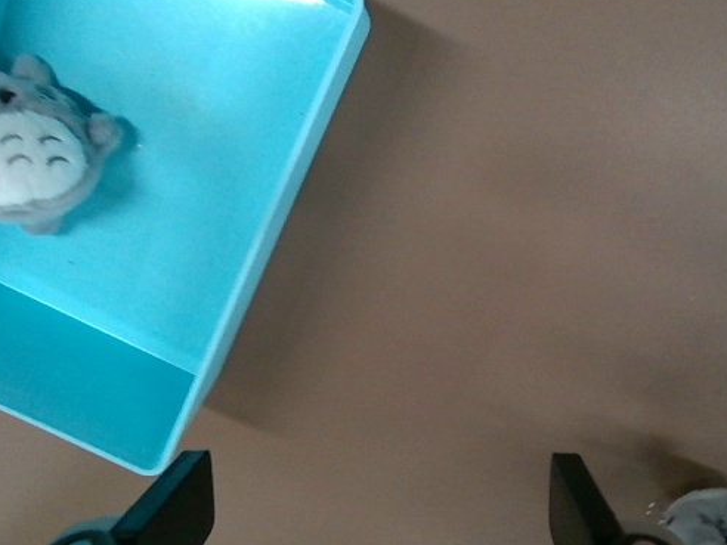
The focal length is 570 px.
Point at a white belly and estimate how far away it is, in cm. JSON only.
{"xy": [16, 163], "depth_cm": 33.4}
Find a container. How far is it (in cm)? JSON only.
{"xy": [282, 188], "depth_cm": 29.5}
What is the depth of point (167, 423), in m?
0.40
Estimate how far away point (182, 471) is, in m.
0.14
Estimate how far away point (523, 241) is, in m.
0.40
